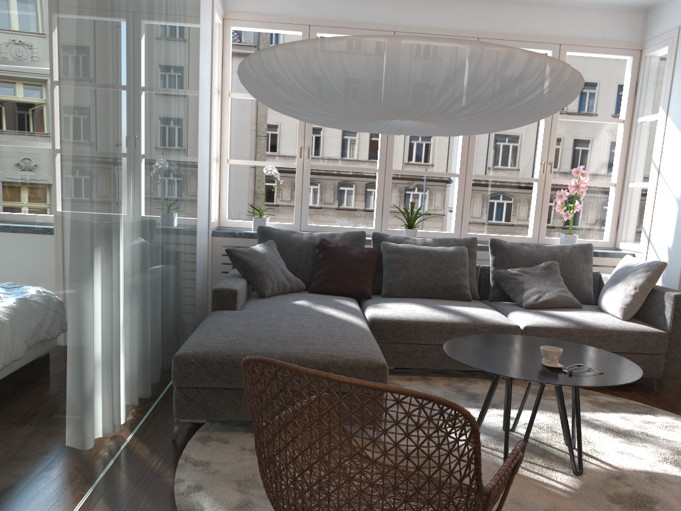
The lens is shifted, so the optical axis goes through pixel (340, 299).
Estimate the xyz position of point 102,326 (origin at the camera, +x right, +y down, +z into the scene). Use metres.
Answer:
(-0.90, 0.10, 2.22)

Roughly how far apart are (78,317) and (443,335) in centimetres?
225

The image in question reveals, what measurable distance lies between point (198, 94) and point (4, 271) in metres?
2.69

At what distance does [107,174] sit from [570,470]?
226 centimetres

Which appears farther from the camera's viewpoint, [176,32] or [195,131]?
[195,131]

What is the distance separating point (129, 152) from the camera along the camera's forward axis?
2.45 metres

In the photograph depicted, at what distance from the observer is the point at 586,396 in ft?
11.8

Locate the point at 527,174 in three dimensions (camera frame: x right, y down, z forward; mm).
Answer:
(16444, -10982, 51657)

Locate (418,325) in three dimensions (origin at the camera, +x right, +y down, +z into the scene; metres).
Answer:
(0.48, 0.16, 3.63)

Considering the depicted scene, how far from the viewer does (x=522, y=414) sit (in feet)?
10.6

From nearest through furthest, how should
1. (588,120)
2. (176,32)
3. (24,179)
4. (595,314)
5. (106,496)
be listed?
(24,179) → (106,496) → (176,32) → (595,314) → (588,120)

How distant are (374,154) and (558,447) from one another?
189ft

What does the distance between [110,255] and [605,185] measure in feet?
14.2

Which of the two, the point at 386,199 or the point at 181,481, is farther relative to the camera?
the point at 386,199

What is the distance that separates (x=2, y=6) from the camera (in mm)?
1414

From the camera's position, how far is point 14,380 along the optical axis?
1.56 meters

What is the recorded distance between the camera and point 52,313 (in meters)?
1.77

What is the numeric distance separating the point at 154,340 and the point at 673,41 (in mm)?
4347

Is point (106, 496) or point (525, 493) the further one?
point (525, 493)

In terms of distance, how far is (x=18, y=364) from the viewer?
1580 mm

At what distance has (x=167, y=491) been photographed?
2.21m

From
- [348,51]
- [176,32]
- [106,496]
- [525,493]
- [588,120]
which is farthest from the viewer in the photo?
[588,120]

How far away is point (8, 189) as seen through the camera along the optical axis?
4.87ft
